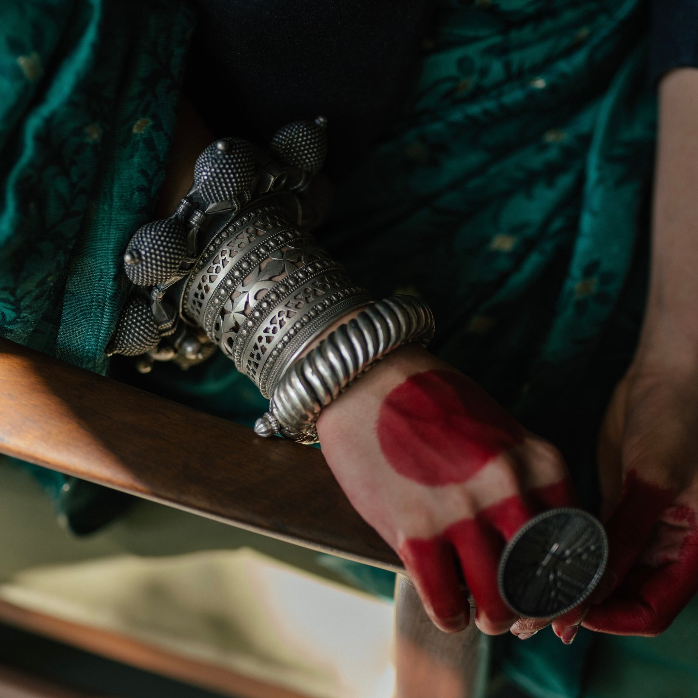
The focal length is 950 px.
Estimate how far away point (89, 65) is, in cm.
37.0
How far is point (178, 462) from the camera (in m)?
0.373
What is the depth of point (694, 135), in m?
0.485
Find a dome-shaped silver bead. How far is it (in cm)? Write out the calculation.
Position in the image: (155, 252)
Opposite edges: (133, 282), (179, 220)
Size in pixels = sqrt((179 - 133)^2 + (282 - 220)^2) = 77 px
Actual size ≈ 3.2 cm
Distance from the camera = focal length * actual size / size in pixels = 950 * 3.2 / 77 = 39.5 cm
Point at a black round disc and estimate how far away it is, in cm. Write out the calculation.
Position in the image: (552, 562)
Opposite edges: (510, 607), (597, 519)
Size in pixels = sqrt((597 - 510)^2 + (607 - 519)^2) = 124 px
Actual size ≈ 4.5 cm
Distance from the camera = focal length * actual size / size in pixels = 950 * 4.5 / 124 = 34.5 cm
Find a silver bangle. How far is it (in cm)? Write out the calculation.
Position in the image: (341, 363)
Opposite edges: (257, 434), (420, 299)
Size in pixels = sqrt((420 - 257)^2 + (434 - 299)^2) = 212 px
Actual size ≈ 8.4 cm
Distance from the camera = focal length * actual size / size in pixels = 950 * 8.4 / 212 = 37.6 cm
